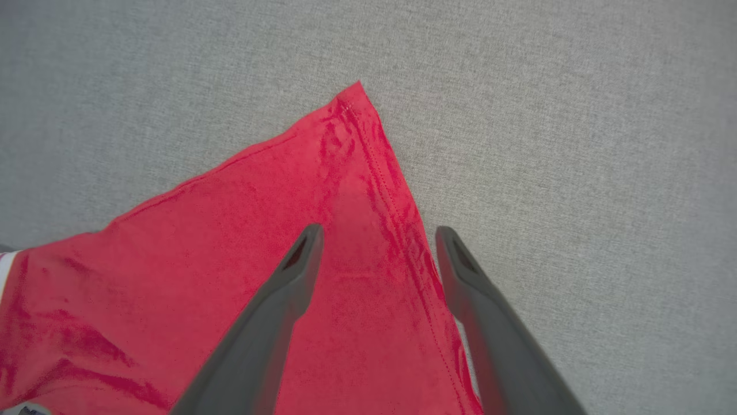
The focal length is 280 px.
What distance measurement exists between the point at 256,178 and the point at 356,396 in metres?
0.156

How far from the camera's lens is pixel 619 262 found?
0.180 metres

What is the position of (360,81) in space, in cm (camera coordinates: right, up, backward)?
(-0.4, 8.1, -18.4)

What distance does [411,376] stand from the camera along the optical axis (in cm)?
18.2

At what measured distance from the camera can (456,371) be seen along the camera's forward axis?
0.178m

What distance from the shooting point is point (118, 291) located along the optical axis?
0.186 metres

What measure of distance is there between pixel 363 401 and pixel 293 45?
0.782 feet

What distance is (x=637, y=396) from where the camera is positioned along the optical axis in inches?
7.22

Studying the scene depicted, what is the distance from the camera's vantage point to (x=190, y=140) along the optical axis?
18.4cm

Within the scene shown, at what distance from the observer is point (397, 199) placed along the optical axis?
177 millimetres

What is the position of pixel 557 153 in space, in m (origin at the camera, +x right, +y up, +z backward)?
(0.123, 0.034, -0.181)

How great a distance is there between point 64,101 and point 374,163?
224mm

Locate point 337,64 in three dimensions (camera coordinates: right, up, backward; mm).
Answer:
(-20, 92, -184)

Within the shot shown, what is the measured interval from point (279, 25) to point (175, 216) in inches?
5.71

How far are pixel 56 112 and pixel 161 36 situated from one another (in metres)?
0.094

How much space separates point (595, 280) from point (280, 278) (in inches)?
7.97

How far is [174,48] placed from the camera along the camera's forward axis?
0.186 meters

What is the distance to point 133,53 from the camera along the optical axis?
187 mm
